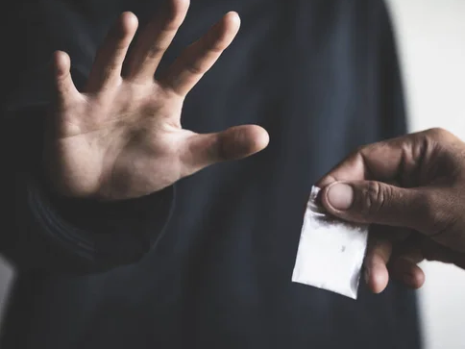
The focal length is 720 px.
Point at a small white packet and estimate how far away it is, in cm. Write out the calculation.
Location: (330, 251)
Opposite edges: (313, 186), (340, 293)
Apparent span = √((340 - 313)² + (293 - 186)²) = 110 px
Real span ≈ 5.8 cm
Distance = focal length × real span / apparent span = 720 × 5.8 / 110 = 38.0 cm
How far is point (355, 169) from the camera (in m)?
0.406
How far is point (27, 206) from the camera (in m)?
0.376
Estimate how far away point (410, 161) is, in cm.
40.8
